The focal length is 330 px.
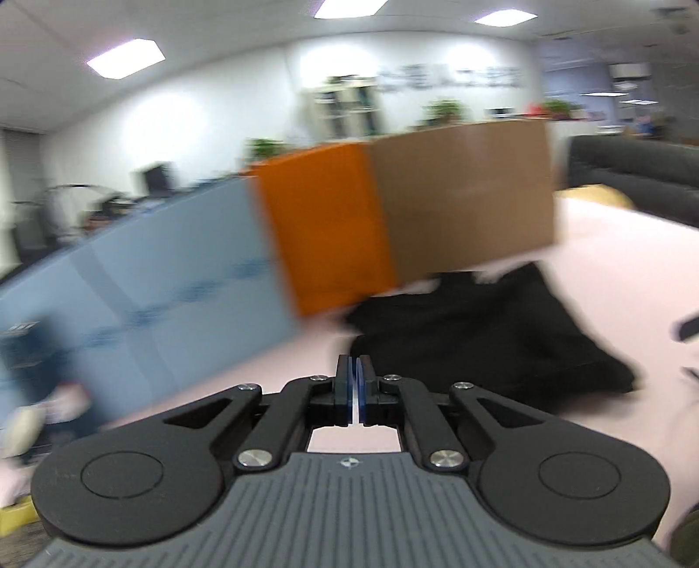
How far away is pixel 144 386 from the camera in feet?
1.506

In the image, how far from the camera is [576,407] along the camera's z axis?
0.287 m

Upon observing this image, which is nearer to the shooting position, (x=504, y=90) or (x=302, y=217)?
(x=302, y=217)

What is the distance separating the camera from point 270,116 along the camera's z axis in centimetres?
326.0

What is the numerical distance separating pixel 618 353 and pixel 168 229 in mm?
660

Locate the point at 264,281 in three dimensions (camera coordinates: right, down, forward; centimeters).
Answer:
(-14.2, -1.6, 52.3)

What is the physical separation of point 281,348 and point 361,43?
13.336 feet

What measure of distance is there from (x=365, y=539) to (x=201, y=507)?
2.9 cm

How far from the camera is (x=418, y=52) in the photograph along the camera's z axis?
3306mm

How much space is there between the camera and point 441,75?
11.316 feet

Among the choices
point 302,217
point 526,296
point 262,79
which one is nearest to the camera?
point 526,296

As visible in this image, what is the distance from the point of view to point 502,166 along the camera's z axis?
0.613 meters

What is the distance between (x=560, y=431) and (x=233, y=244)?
485 millimetres

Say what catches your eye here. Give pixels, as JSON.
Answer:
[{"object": "dark sofa", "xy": [634, 175]}]

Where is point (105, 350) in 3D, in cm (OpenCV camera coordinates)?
(-39.8, 9.5, 40.9)

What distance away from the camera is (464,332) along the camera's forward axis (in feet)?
1.433

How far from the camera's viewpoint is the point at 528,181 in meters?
0.625

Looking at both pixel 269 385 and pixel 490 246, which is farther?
pixel 490 246
